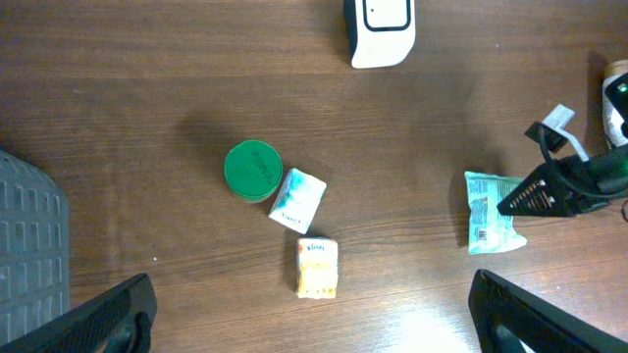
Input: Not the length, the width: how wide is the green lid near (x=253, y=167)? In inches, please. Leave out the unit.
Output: 2.5
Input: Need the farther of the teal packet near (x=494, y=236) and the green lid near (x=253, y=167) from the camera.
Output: teal packet
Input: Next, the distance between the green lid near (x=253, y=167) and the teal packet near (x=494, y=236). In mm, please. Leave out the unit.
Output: 362
